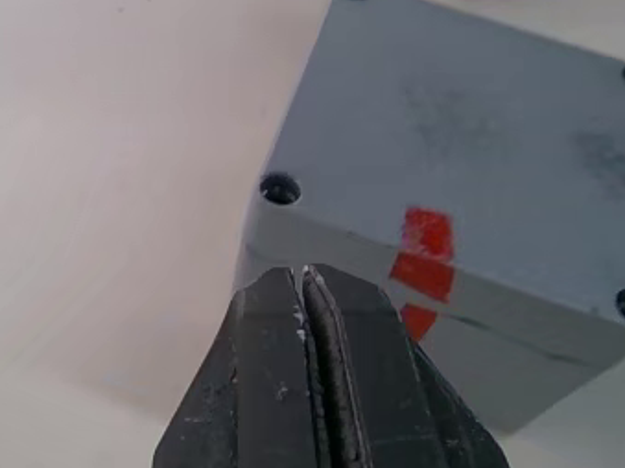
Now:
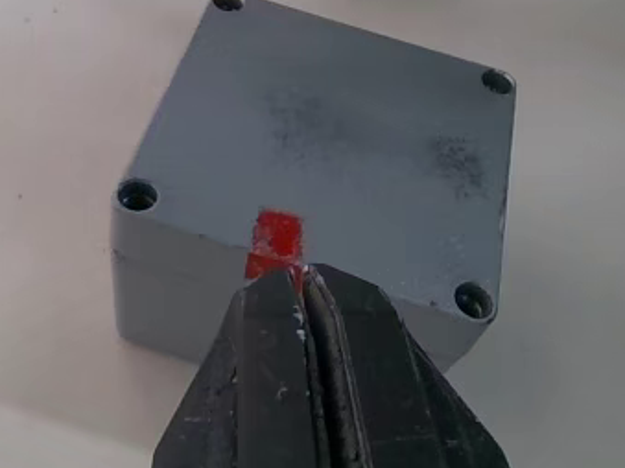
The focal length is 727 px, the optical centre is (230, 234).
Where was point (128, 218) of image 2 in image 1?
[269, 212]
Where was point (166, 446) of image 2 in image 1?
on the gripper
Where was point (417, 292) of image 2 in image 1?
[578, 297]
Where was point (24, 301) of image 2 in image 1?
[131, 297]
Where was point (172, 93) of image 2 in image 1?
[300, 85]
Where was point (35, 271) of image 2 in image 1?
[141, 266]
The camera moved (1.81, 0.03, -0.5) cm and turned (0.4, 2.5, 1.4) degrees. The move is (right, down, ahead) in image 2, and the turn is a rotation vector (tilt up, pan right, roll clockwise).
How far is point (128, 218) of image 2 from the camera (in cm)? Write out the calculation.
Match in image 1: (269, 212)
Lens distortion: small
Without the rotation = (269, 212) rotated by (-0.4, -2.5, -1.4) degrees = (237, 217)
Shift in x = 237 - 128 = 109 px
Pixels from centre = 237 - 230 = 7 px
Depth = (focal length * move right - pixels from centre * move ahead) / shift = (727 * 1.81 - 7 * (-0.5)) / 109 = (1315.87 - (-3.5)) / 109 = 1319.37 / 109 = 12.1 cm
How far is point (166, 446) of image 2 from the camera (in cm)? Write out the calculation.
Match in image 1: it moves with the camera, so can't triangulate
Depth by eye ~ 6.7 cm
